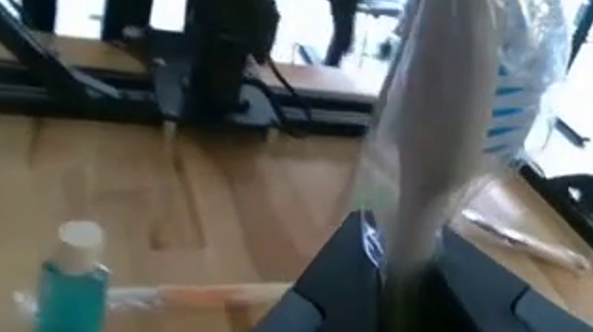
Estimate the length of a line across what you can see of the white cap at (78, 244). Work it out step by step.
True size ~ 2.8 cm
Opposite edges: (78, 221), (78, 274)
Size in the image = 274 - 221 = 53 px
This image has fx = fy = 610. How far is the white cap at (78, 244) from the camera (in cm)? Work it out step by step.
Depth = focal length * true size / size in the image = 610 * 2.8 / 53 = 32.2 cm
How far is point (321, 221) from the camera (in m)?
0.55
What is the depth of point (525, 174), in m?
0.73
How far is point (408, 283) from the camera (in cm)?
8.6
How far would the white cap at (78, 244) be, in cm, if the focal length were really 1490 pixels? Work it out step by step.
Depth = focal length * true size / size in the image = 1490 * 2.8 / 53 = 78.7 cm
